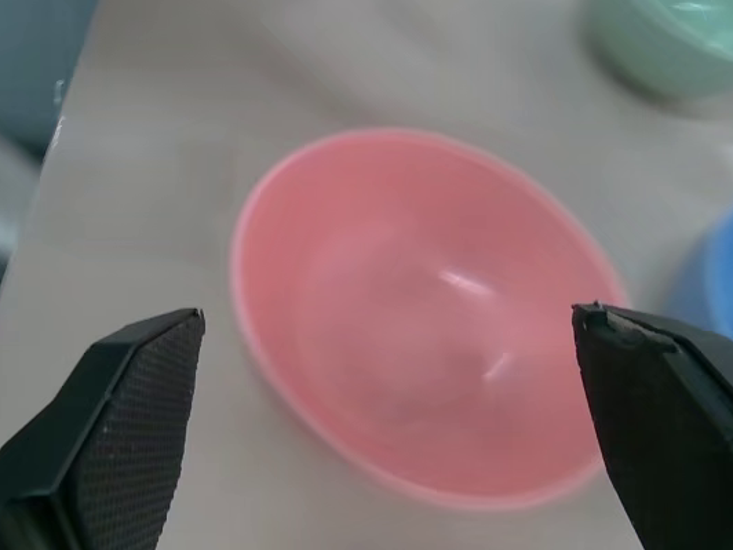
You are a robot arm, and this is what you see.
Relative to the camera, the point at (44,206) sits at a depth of 8 in.
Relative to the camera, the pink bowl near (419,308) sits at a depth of 9 in.
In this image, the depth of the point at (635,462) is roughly 3 in.
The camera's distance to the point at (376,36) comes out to 11 in.
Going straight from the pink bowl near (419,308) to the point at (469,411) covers 2 in.
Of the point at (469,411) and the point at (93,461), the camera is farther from the point at (469,411).
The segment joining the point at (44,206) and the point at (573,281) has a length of 8 in.
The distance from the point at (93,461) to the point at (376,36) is 11 in.
